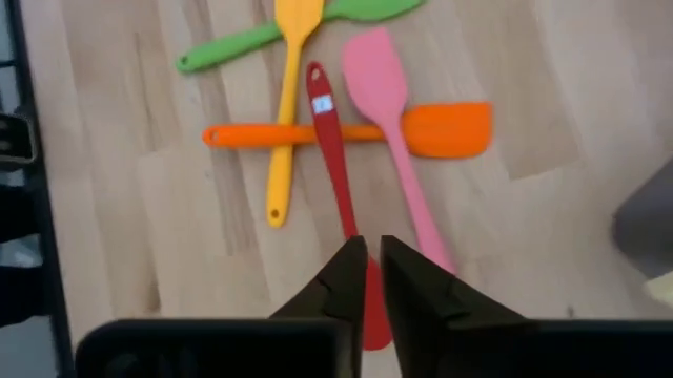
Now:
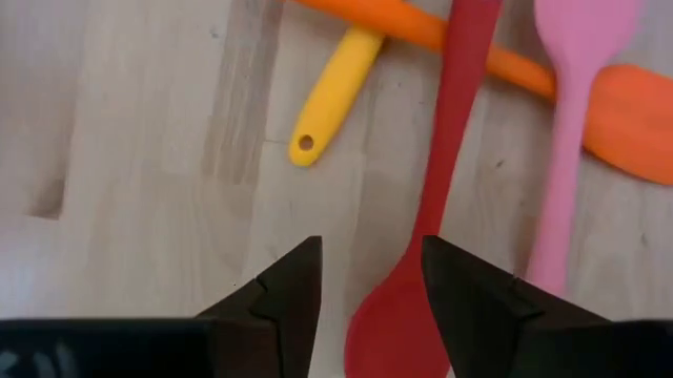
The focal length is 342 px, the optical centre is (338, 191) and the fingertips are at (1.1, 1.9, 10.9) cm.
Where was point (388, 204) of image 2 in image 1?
[333, 228]
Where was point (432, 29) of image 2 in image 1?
[312, 132]
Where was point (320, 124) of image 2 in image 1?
[278, 200]
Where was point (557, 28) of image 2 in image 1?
[367, 107]
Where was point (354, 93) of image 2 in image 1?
[289, 177]
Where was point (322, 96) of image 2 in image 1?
[273, 186]
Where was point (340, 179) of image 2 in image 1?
[301, 225]
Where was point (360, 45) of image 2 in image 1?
[282, 152]
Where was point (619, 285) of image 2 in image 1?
[476, 223]
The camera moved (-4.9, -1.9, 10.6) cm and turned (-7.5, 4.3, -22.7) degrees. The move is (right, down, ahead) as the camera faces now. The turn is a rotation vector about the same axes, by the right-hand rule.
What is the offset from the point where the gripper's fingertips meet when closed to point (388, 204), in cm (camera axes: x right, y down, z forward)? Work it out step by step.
Same point in image 1: (333, 228)
Lens distortion: small
With the camera's turn undone = (333, 228) rotated by (7.5, -4.3, 22.7) degrees = (303, 174)
Disparity in x = 303 - 388 = -85 px
Pixels from centre = 303 - 338 = -35 px
Depth = (focal length * move right - pixels from centre * move ahead) / disparity = (342 * (-4.9) - (-35) * 10.6) / (-85) = (-1675.8 - (-371)) / (-85) = -1304.8 / (-85) = 15.4 cm
Right of the camera = (x - centre x) * depth / focal length = (388 - 338) * 15.4 / 342 = 2.3 cm
Down from the camera = (y - centre y) * depth / focal length = (204 - 191) * 15.4 / 342 = 0.6 cm
From the fingertips = (right, down, depth) - fingertips = (2.3, 0.6, 15.4) - (1.1, 1.9, 10.9) = (1.2, -1.3, 4.5) cm
Would closing now pinch that exact spot? no
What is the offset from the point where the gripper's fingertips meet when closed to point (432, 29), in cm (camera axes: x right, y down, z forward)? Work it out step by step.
Same point in image 1: (312, 132)
Lens distortion: small
With the camera's turn undone = (312, 132) rotated by (7.5, -4.3, 22.7) degrees = (320, 74)
Disparity in x = 320 - 432 = -112 px
Pixels from centre = 320 - 338 = -18 px
Depth = (focal length * move right - pixels from centre * move ahead) / disparity = (342 * (-4.9) - (-18) * 10.6) / (-112) = (-1675.8 - (-190.8)) / (-112) = -1485 / (-112) = 13.3 cm
Right of the camera = (x - centre x) * depth / focal length = (432 - 338) * 13.3 / 342 = 3.7 cm
Down from the camera = (y - centre y) * depth / focal length = (29 - 191) * 13.3 / 342 = -6.3 cm
From the fingertips = (right, down, depth) - fingertips = (3.7, -6.3, 13.3) - (1.1, 1.9, 10.9) = (2.6, -8.2, 2.4) cm
Would closing now pinch that exact spot? no
